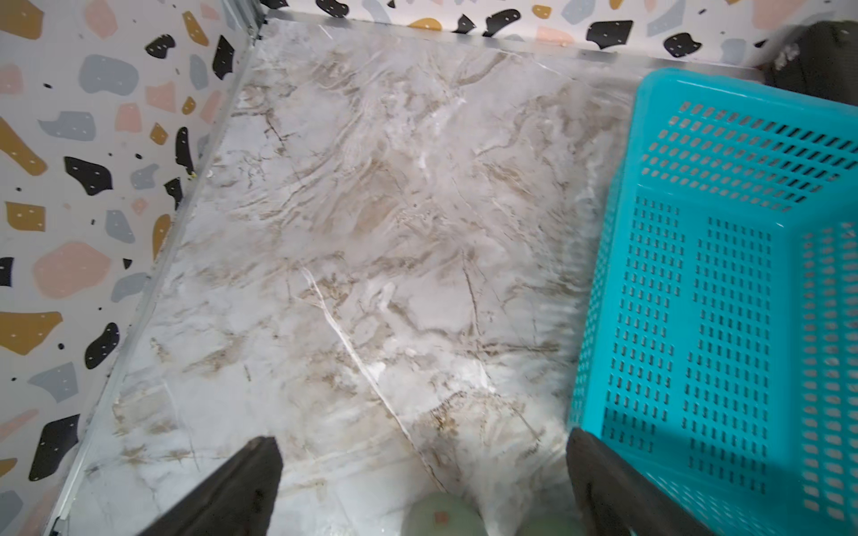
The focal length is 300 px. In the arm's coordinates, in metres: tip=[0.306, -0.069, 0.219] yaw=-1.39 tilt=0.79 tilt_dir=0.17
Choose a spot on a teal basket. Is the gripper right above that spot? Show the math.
Teal basket: at (716, 382)
Where the gripper would land: (422, 404)
Offset right in the picture ≈ 0.289 m
Offset up in the picture ≈ 0.017 m
Picture right, in the arm's axes = (cos(yaw), sin(yaw)) = (cos(-1.39), sin(-1.39)) = (0.180, -0.984)
Picture up, in the arm's axes = (-sin(yaw), cos(yaw)) = (0.984, 0.180)
Move = offset right * picture right + offset up * picture up = 0.289 * (0.180, -0.984) + 0.017 * (0.984, 0.180) = (0.069, -0.281) m
Goal = tip + move = (0.306, -0.069) + (0.069, -0.281) = (0.375, -0.350) m
Length of the move = sqrt(0.069^2 + (-0.281)^2) = 0.289 m
Lined up (within 0.02 m)? 0.289 >= 0.02, so no
